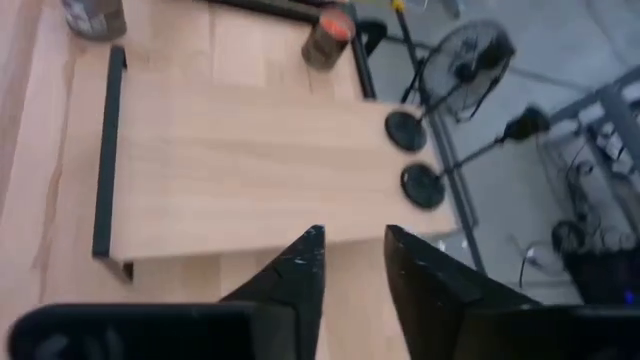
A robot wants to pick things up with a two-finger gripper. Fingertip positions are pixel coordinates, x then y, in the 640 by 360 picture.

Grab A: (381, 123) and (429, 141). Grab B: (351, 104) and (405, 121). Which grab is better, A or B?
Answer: A

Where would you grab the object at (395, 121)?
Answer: [[381, 120], [429, 133]]

